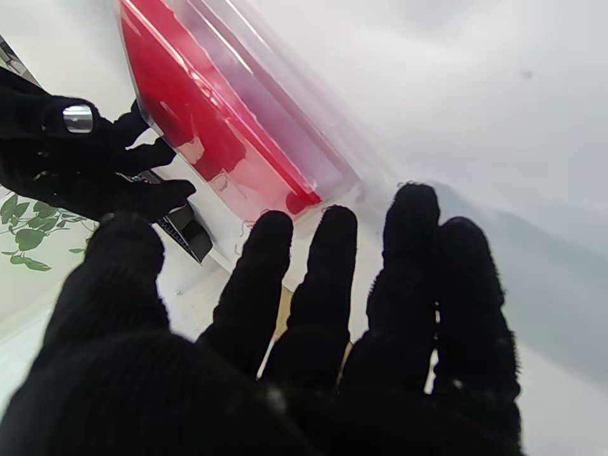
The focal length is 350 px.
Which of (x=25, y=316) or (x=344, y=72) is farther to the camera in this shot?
(x=25, y=316)

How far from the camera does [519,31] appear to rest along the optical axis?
0.084 metres

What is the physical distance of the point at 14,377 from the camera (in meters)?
0.661

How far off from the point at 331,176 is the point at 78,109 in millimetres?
148

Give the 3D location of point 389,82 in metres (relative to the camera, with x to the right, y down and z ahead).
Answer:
(0.028, -0.048, 0.115)

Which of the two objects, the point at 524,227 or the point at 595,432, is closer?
the point at 524,227

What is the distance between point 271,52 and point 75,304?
12.3 centimetres

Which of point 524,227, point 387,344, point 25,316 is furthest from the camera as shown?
point 25,316

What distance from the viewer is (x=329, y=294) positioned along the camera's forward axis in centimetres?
11.9

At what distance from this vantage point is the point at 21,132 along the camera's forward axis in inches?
7.05

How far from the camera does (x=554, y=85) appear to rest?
8.5 cm

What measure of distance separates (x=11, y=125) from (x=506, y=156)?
0.233 meters

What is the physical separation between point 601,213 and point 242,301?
10.7 centimetres

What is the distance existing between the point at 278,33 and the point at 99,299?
0.382 ft

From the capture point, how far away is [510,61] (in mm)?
88

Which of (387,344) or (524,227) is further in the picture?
(524,227)

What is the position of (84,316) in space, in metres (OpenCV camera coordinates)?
(-0.043, 0.018, 0.066)

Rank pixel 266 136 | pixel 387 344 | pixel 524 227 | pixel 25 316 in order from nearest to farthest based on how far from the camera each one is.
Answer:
pixel 387 344
pixel 524 227
pixel 266 136
pixel 25 316

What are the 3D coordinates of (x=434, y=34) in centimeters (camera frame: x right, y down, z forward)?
(3.6, -5.4, 9.7)

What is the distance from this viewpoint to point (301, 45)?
0.130 metres

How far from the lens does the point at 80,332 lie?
63 mm

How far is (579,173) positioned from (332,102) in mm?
84

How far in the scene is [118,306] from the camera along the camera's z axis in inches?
2.69
